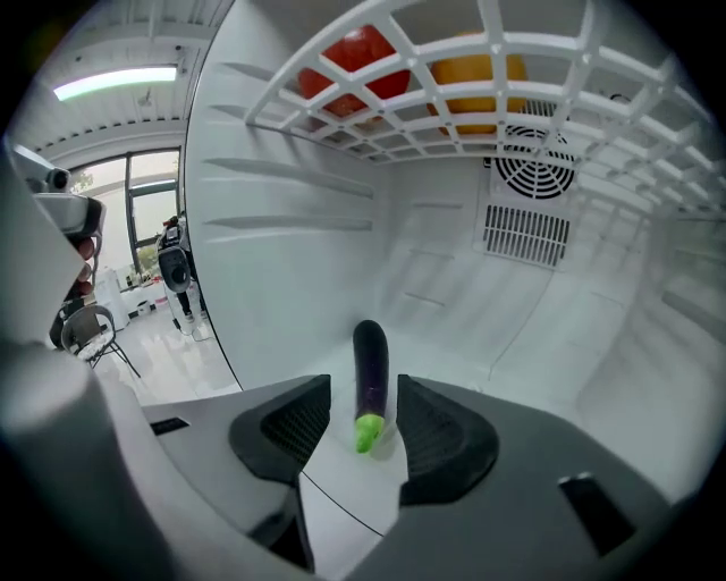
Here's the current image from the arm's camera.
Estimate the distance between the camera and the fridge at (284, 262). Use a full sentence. The camera is separated from the fridge at (284, 262) by 136 mm.
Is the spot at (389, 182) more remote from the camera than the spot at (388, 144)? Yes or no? yes
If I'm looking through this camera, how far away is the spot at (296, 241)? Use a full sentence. Seen from the camera, the spot at (296, 241) lies at a depth of 140 mm.
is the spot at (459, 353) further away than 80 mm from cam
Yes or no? yes
